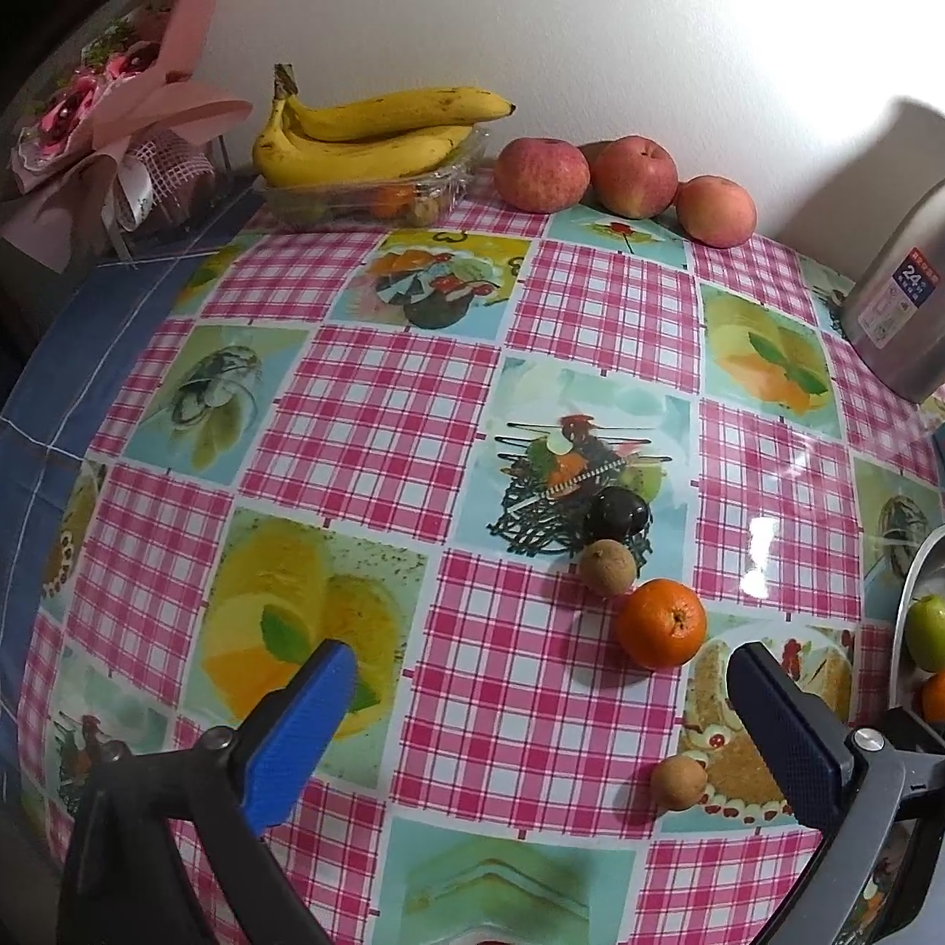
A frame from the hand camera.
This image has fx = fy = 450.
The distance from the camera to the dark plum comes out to 20.4 centimetres.
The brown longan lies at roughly 19.0 centimetres from the camera.
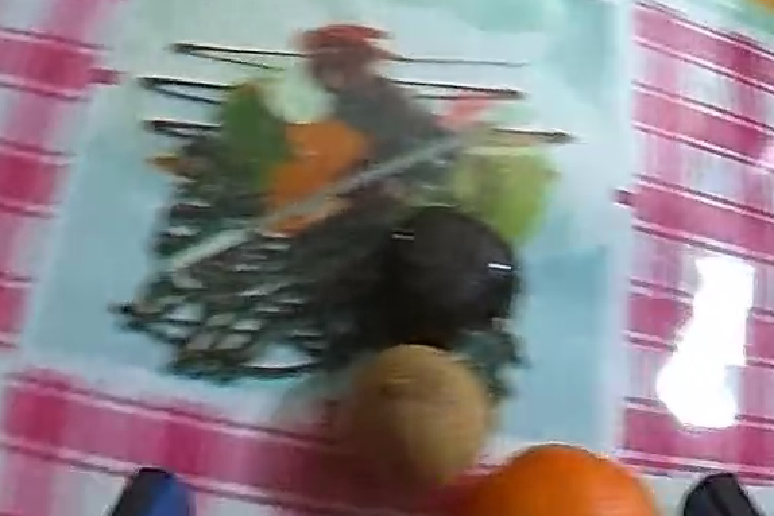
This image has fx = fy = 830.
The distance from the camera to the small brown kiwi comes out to 13.8 centimetres.
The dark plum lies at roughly 15.1 centimetres from the camera.
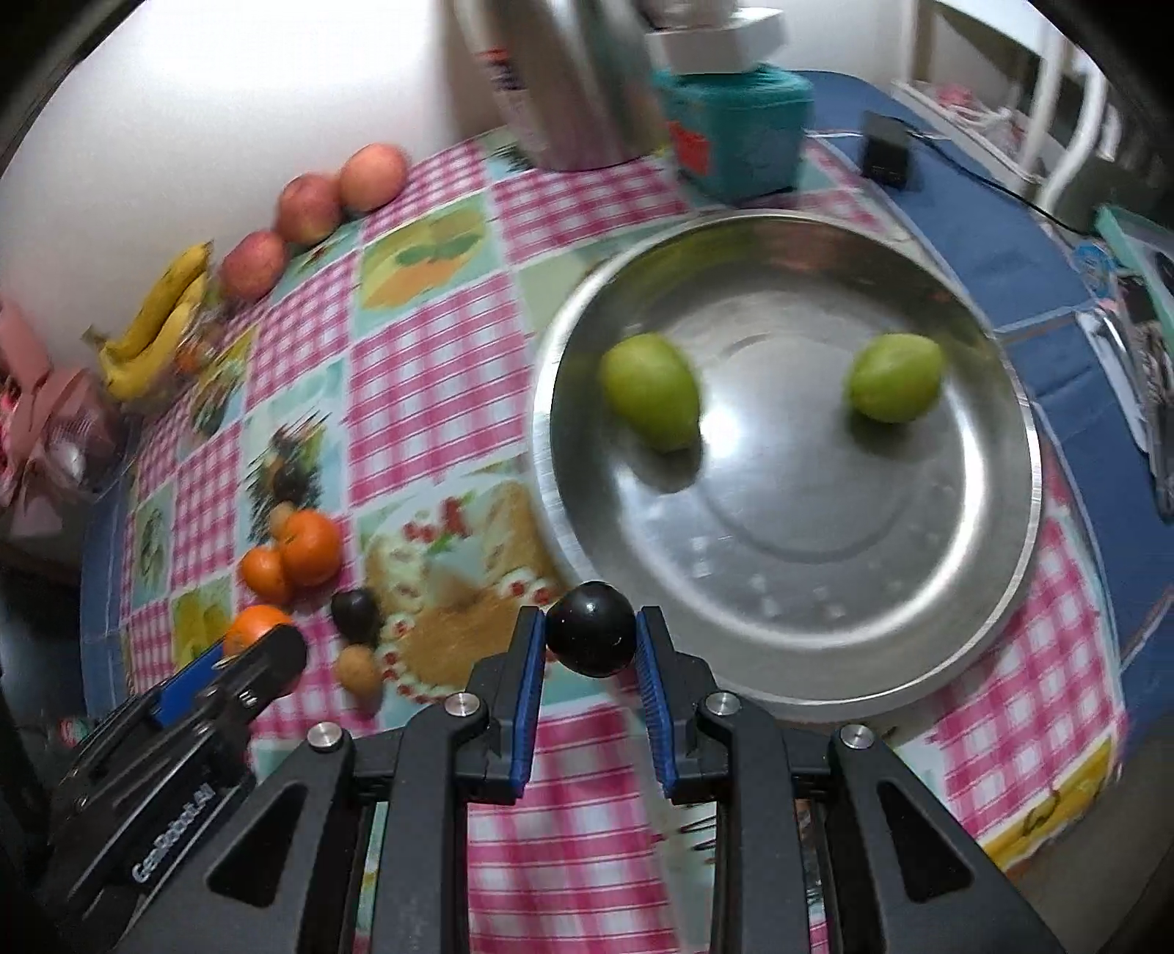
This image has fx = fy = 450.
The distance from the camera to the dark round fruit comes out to 11.5 centimetres.
